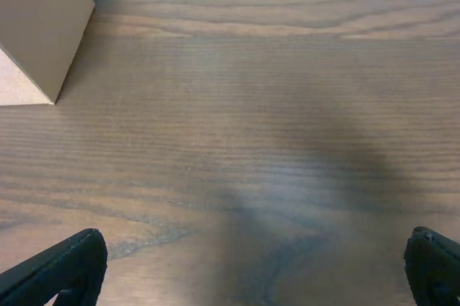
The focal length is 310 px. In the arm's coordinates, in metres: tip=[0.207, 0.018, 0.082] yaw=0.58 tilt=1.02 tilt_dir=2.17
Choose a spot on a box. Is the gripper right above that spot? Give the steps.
Box: pixel (20, 8)
Where the gripper would land: (258, 295)
Error right in the image ≈ -0.163 m
Error up in the image ≈ 0.170 m
Image right, in the arm's axes = (cos(yaw), sin(yaw)) = (cos(0.58), sin(0.58)) = (0.836, 0.548)
Image up, in the arm's axes = (-sin(yaw), cos(yaw)) = (-0.548, 0.836)
Move = error right · image right + error up · image up = -0.163 · (0.836, 0.548) + 0.170 · (-0.548, 0.836) = (-0.229, 0.053) m
New position = tip + move = (0.207, 0.018) + (-0.229, 0.053) = (-0.022, 0.071) m
Distance to move = √((-0.229)² + 0.053²) = 0.235 m
Lined up (within 0.02 m)? 0.235 ≥ 0.02, so no
